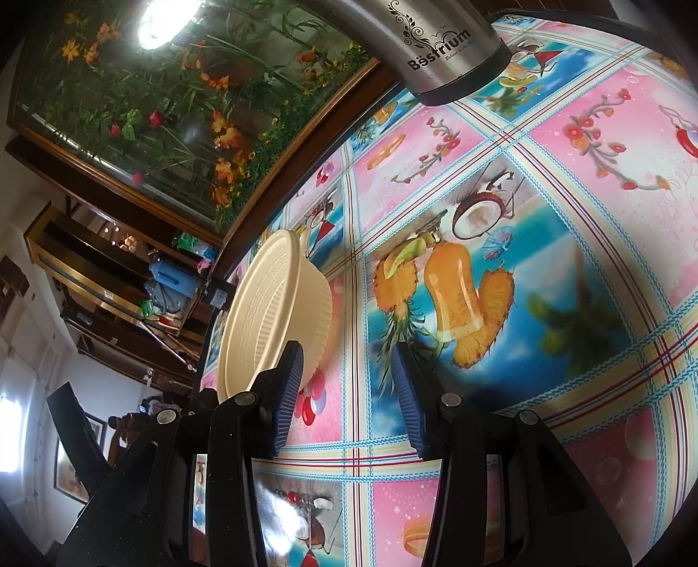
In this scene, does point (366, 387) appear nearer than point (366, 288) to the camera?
Yes

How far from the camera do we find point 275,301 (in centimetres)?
24.3

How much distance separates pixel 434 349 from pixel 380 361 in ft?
0.111

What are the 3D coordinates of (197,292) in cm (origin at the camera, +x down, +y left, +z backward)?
(4.0, 86.4, -141.0)

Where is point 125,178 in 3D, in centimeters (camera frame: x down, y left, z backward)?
(-57.4, 117.2, -98.8)

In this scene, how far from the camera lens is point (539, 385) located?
72 mm

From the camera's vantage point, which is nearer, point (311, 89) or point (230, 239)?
point (311, 89)

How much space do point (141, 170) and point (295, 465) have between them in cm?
150.3

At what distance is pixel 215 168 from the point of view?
105.1 cm

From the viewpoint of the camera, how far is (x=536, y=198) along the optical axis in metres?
0.101

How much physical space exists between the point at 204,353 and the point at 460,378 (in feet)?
1.815

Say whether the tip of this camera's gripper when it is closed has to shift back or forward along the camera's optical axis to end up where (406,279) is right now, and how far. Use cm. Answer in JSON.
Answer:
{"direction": "forward", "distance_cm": 2.2}

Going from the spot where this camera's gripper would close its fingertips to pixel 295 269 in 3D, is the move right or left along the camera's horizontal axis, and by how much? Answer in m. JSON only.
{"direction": "left", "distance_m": 0.029}

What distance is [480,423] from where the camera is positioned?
0.063 metres

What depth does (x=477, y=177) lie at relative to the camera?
137 mm

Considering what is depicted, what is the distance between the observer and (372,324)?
157 mm

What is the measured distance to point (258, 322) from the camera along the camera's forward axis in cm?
24.7

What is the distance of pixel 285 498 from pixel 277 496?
11 millimetres

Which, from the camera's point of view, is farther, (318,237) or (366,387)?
(318,237)

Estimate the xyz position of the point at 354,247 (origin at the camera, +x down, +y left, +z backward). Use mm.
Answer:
(-30, -7, -211)

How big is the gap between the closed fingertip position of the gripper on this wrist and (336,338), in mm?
50

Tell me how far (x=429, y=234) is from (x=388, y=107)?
0.251m

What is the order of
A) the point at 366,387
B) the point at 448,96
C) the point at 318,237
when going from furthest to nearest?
the point at 318,237
the point at 448,96
the point at 366,387

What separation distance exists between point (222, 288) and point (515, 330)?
0.490 metres

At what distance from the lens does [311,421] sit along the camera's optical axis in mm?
159

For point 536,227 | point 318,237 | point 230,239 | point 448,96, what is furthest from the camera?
point 230,239

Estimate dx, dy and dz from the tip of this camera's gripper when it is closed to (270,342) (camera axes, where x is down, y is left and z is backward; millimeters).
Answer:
(-7, 41, -6)
